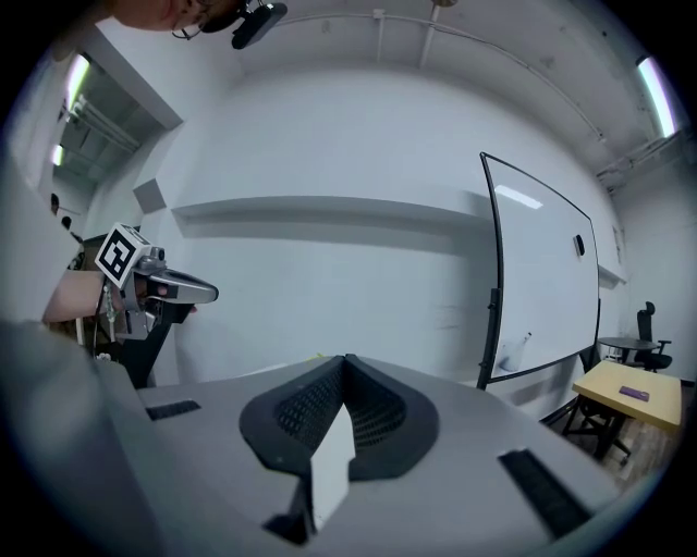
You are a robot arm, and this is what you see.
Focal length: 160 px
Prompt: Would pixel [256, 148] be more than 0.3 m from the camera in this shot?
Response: Yes.

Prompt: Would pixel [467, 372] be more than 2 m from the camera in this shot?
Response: No.

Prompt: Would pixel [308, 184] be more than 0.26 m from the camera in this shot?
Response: Yes.

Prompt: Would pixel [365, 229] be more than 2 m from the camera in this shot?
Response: No.

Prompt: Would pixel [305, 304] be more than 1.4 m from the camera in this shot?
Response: No.

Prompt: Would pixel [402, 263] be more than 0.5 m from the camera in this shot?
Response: Yes.

